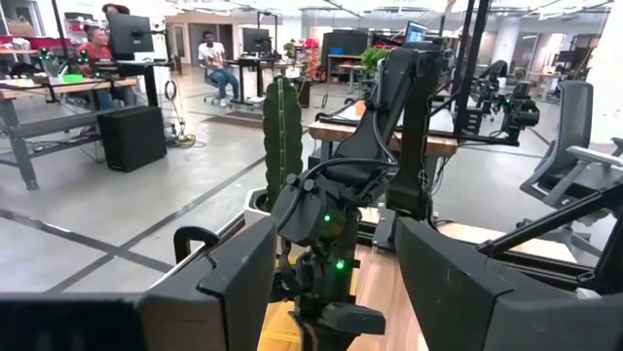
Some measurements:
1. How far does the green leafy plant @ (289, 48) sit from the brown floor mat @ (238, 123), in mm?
1538 millimetres
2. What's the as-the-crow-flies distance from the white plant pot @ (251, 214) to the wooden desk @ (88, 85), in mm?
3216 millimetres
